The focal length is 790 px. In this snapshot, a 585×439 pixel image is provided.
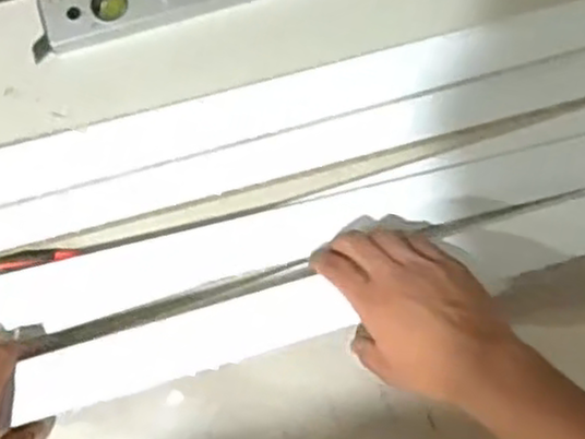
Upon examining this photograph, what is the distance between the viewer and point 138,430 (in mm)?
655

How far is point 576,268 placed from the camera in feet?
2.221

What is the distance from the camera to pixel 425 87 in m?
0.663

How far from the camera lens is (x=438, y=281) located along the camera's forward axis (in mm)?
578

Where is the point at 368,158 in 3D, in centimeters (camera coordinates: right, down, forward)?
(6.6, -5.2, 67.5)

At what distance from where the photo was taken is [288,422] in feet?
2.162

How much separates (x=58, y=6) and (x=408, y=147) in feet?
1.108

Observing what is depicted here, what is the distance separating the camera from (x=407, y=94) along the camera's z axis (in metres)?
0.664

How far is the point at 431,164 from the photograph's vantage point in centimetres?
66.7

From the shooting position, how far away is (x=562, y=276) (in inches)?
26.56

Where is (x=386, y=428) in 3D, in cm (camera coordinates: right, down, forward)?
(8.0, 17.3, 66.6)

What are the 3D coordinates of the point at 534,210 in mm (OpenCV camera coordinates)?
(201, -8, 654)

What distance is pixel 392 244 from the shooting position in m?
0.598
